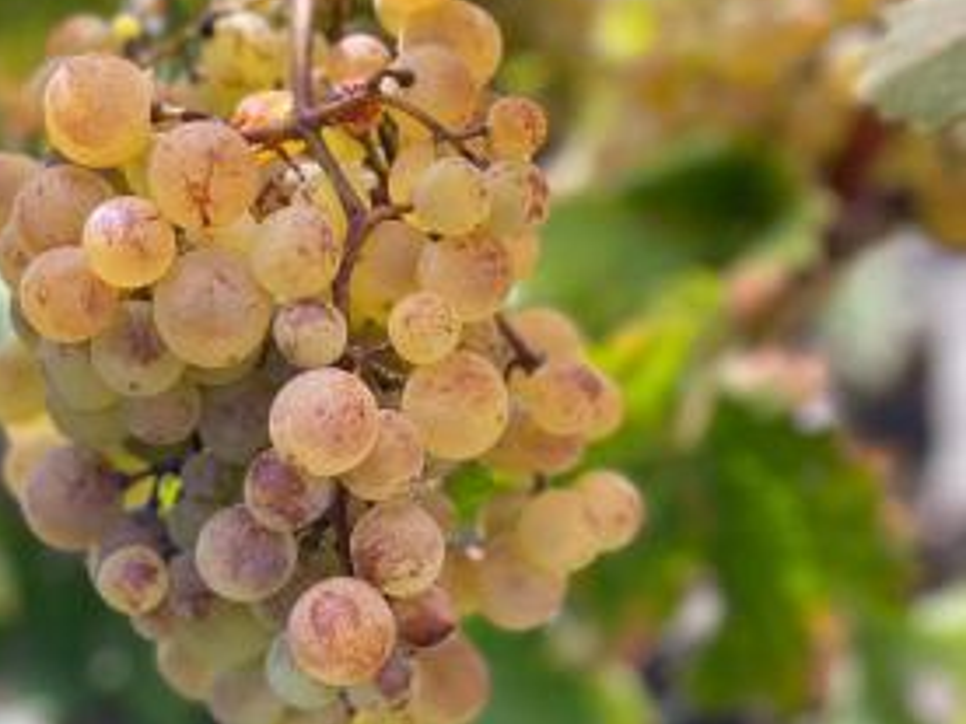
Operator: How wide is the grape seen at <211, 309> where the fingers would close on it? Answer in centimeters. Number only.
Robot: 1.6
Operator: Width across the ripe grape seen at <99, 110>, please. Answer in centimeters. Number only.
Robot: 1.5
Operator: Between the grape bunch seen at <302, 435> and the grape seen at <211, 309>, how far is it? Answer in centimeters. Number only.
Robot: 2.4
